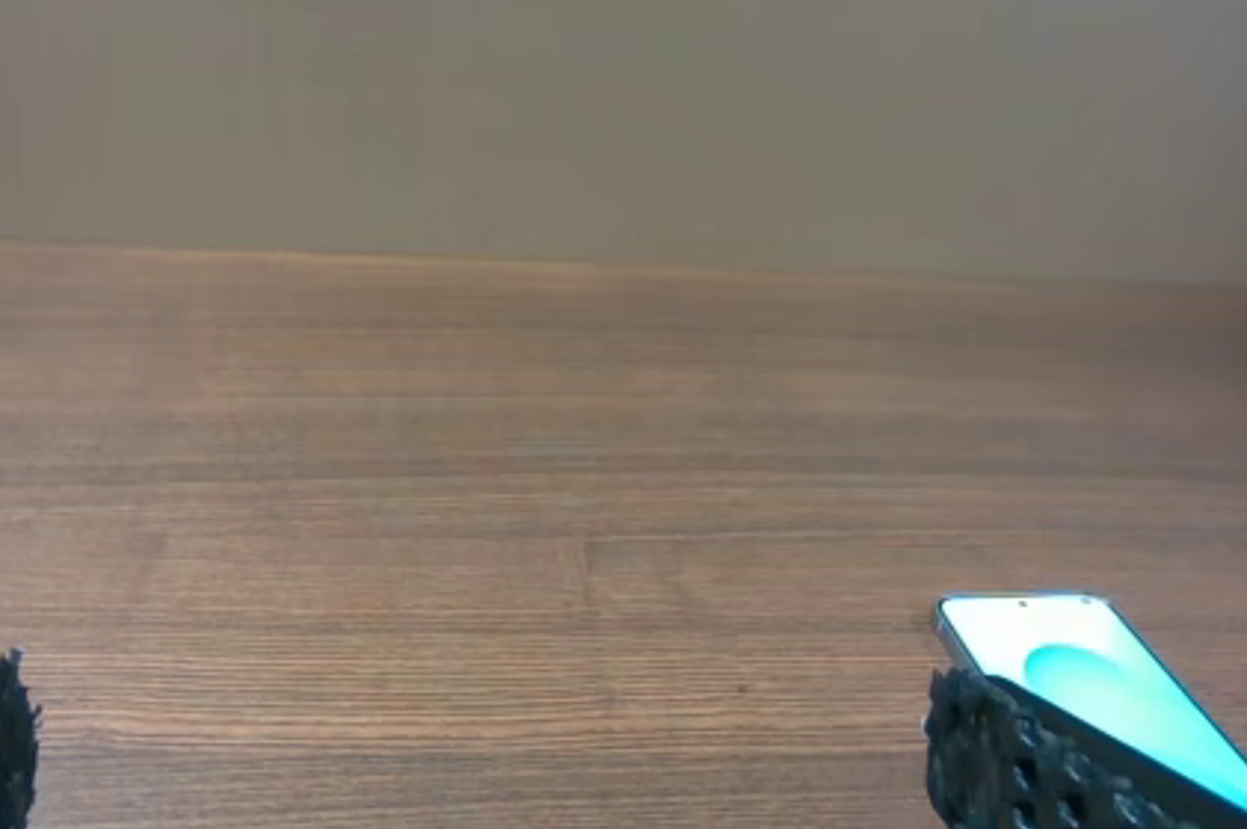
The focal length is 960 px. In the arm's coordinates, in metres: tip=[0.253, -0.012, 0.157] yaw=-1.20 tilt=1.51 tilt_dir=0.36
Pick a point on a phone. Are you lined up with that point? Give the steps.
Phone: pixel (1044, 640)
Going straight down, the gripper lands: below the picture
Error right in the picture ≈ 0.207 m
Error up in the picture ≈ 0.187 m
Picture right, in the arm's axes = (cos(yaw), sin(yaw)) = (cos(-1.20), sin(-1.20)) = (0.362, -0.932)
Picture up, in the arm's axes = (-sin(yaw), cos(yaw)) = (0.932, 0.362)
Move = error right * picture right + error up * picture up = 0.207 * (0.362, -0.932) + 0.187 * (0.932, 0.362) = (0.249, -0.125) m
Goal = tip + move = (0.253, -0.012) + (0.249, -0.125) = (0.502, -0.137) m
Length of the move = sqrt(0.249^2 + (-0.125)^2) = 0.279 m
Lined up (within 0.02 m)? 0.279 >= 0.02, so no
